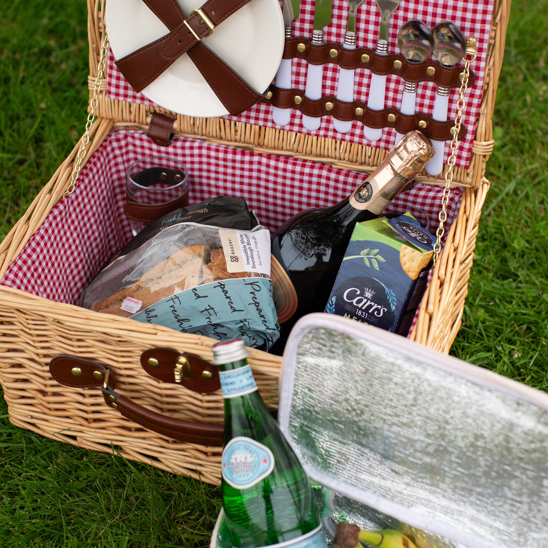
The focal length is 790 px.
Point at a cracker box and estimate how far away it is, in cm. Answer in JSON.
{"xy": [383, 273], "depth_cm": 84.7}
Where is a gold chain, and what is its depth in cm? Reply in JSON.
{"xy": [454, 145], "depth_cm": 89.5}
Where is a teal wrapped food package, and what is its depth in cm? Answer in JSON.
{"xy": [194, 283], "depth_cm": 85.5}
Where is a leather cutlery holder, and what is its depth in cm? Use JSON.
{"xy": [377, 68], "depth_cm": 90.8}
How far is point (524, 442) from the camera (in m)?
0.656
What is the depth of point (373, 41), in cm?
90.4
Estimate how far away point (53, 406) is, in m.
0.874
